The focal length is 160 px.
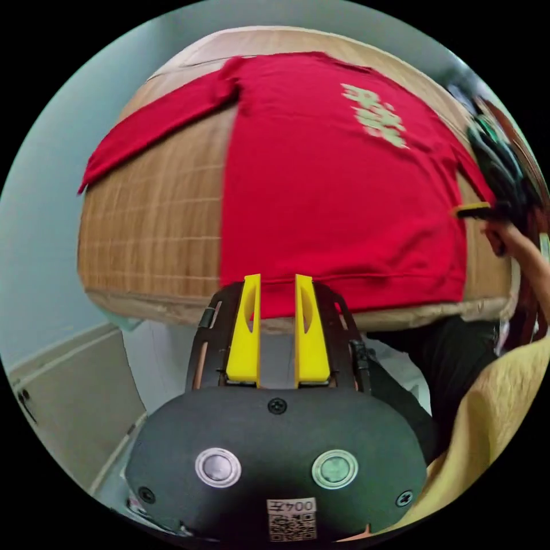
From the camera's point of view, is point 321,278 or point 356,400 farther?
point 321,278

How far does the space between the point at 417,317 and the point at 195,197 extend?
1.366 feet

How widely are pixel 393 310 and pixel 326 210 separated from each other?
0.192 meters

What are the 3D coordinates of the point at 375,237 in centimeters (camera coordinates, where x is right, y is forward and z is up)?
(14.9, 21.3, 6.5)

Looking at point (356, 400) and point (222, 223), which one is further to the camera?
point (222, 223)

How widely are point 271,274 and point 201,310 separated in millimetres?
118

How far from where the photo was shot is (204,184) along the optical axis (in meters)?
0.206

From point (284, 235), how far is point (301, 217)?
35mm

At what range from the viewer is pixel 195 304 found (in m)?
0.222

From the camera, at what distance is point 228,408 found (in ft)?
0.146

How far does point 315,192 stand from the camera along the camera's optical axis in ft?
0.684

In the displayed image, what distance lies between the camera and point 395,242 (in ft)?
0.702

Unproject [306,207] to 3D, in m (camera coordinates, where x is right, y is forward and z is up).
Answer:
(0.041, 0.210, 0.102)

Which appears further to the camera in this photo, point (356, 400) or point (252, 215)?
point (252, 215)

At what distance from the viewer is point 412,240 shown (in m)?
0.215

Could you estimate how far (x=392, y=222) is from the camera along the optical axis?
21.3 cm

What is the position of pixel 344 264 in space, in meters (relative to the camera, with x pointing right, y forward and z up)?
(0.094, 0.212, 0.022)

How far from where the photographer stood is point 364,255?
212 mm

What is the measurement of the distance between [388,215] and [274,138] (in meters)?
0.217

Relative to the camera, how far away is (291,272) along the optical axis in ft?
0.709

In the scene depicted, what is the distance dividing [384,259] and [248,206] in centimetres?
21.3
